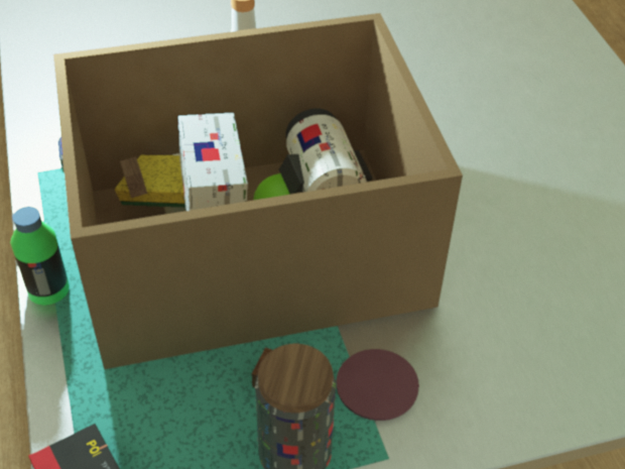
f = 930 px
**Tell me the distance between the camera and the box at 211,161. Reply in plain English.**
The depth is 1038mm.

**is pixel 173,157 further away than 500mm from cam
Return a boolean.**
True

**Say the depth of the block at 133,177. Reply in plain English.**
1109mm from the camera.

